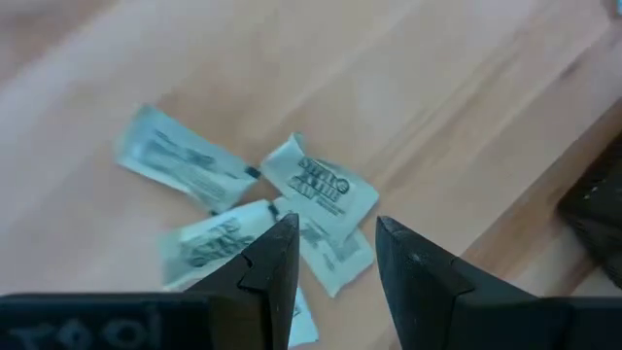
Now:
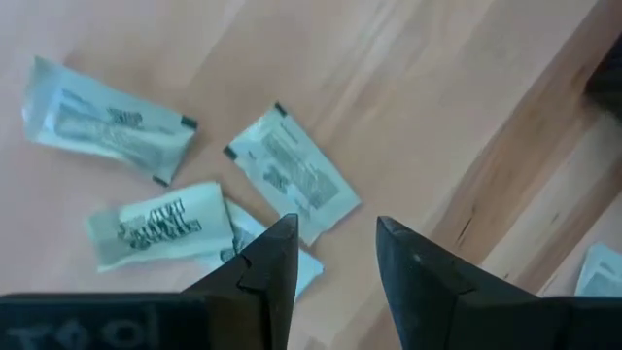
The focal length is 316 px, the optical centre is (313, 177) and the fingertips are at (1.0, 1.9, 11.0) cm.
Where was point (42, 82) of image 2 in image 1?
[139, 120]
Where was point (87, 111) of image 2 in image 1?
[173, 149]
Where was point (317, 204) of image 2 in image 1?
[341, 258]
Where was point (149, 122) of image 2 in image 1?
[219, 165]
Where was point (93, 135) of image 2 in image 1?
[170, 168]
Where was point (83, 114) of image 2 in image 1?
[168, 151]
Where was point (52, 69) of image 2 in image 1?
[152, 113]
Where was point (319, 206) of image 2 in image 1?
[343, 260]
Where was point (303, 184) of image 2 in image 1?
[333, 240]
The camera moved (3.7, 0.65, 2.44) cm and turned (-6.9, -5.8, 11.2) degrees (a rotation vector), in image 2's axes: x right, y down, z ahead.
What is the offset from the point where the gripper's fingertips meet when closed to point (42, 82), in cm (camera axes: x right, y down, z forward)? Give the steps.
Same point in image 1: (139, 120)
Lens distortion: small
Without the rotation = (139, 120) rotated by (6.9, 5.8, -11.2) degrees = (164, 115)
Parallax in x = 164 − 42 = 122 px
Pixels from centre = 164 − 313 = -149 px
Depth = (focal length × move right − pixels from centre × move ahead) ÷ parallax = (316 × 3.7 − (-149) × 2.44) ÷ 122 = (1169.2 − (-363.56)) ÷ 122 = 1532.76 ÷ 122 = 12.6 cm
Right of the camera ≈ -11.0 cm
Down from the camera ≈ -3.8 cm
Offset = (right, down, depth) − fingertips = (-11.0, -3.8, 12.6) − (1.0, 1.9, 11.0) = (-12.0, -5.7, 1.6) cm
If I closed now, would that point be between the fingertips? no
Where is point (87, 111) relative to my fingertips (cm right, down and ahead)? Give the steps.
Same point in image 1: (173, 149)
Lens distortion: small
Without the rotation = (173, 149) rotated by (6.9, 5.8, -11.2) degrees = (202, 136)
Parallax in x = 202 − 87 = 115 px
Pixels from centre = 202 − 313 = -111 px
Depth = (focal length × move right − pixels from centre × move ahead) ÷ parallax = (316 × 3.7 − (-111) × 2.44) ÷ 115 = (1169.2 − (-270.84)) ÷ 115 = 1440.04 ÷ 115 = 12.5 cm
Right of the camera = (x − centre x) × depth ÷ focal length = (87 − 313) × 12.5 ÷ 316 = -8.9 cm
Down from the camera = (y − centre y) × depth ÷ focal length = (111 − 177) × 12.5 ÷ 316 = -2.6 cm
Offset = (right, down, depth) − fingertips = (-8.9, -2.6, 12.5) − (1.0, 1.9, 11.0) = (-9.9, -4.5, 1.5) cm
If I closed now, would that point be between the fingertips? no
